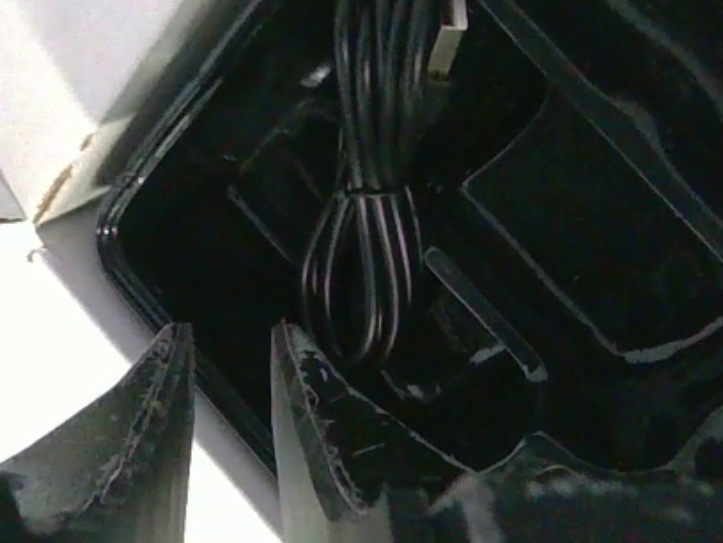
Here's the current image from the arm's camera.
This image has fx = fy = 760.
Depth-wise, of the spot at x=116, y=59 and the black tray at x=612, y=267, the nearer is the spot at x=116, y=59.
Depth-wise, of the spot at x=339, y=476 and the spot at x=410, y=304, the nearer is the spot at x=339, y=476.
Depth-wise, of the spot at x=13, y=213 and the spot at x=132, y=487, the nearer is the spot at x=132, y=487.
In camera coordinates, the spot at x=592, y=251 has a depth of 17 centimeters.
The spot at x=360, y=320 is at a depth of 18 centimeters.
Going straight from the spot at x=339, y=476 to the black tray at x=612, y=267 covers 11 centimeters.
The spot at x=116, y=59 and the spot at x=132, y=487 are 11 centimeters apart.
